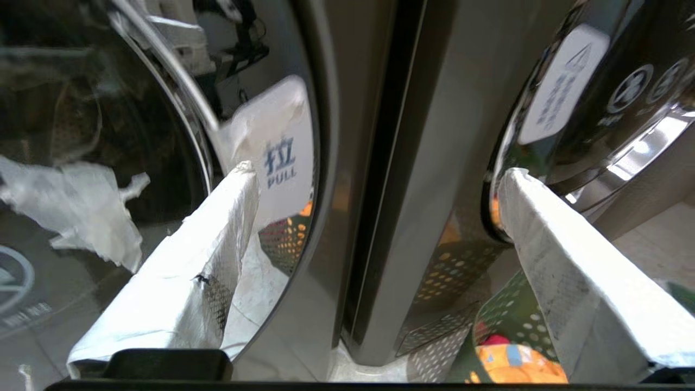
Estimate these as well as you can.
Prompt: Compute the depth of point (439, 134) in camera coordinates. No need to be exact.
Response: 29 cm

Prompt: Which has the lower depth value, point (258, 138) or point (332, 184)?
Response: point (258, 138)

Prompt: Please tell me the depth of point (525, 61) as seen from the camera. No need to be exact.
Response: 26 cm

Prompt: What depth would a depth sensor at the camera report for point (455, 226)? No need to be exact.
Response: 38 cm

